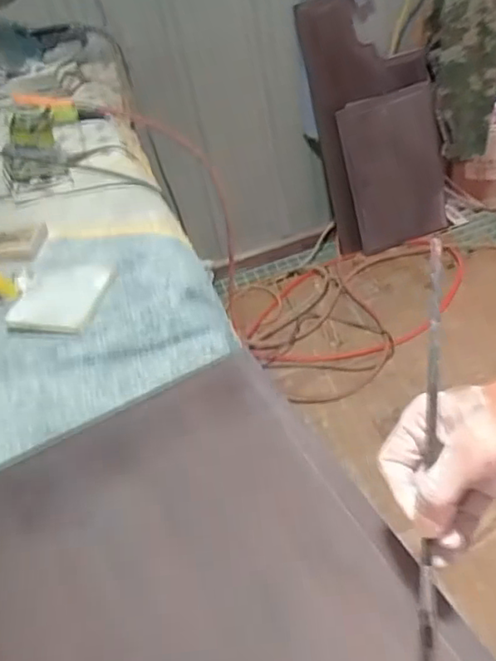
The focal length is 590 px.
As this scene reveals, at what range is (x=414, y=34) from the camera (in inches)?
65.10

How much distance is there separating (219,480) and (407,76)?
1.587 metres

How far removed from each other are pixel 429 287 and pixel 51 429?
142.8 centimetres

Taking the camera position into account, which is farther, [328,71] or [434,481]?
[328,71]

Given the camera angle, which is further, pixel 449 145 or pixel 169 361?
pixel 449 145

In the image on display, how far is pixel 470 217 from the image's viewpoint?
2045 millimetres

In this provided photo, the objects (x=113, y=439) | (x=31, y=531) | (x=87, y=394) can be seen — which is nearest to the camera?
(x=31, y=531)

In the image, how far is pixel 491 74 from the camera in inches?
65.19

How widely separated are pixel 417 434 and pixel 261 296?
60.65 inches

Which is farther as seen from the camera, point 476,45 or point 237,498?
point 476,45

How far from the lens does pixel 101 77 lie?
1.528 metres

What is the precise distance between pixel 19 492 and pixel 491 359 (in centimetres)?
133.1

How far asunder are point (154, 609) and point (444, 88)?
1.708 metres

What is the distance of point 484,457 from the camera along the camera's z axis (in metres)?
0.341

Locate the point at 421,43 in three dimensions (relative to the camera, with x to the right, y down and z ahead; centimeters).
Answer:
(51.5, -85.1, 167.1)

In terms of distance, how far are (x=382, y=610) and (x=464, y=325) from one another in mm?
1360

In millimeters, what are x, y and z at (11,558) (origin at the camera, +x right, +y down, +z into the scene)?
(-181, 173, 474)

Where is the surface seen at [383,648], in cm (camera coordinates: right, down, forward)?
(9.0, 21.0, 41.5)

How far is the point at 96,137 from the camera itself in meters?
1.143

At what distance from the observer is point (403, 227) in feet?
6.904

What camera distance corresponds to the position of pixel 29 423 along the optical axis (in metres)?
0.618

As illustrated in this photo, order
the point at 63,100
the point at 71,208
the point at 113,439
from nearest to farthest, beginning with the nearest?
the point at 113,439
the point at 71,208
the point at 63,100

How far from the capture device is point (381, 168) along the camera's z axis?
192.5cm
